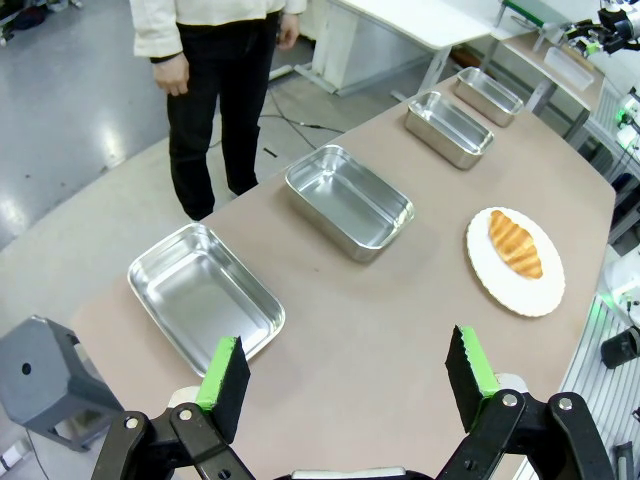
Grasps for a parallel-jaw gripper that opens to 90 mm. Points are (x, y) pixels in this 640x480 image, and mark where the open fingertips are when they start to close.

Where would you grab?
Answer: [[273, 172], [316, 189]]

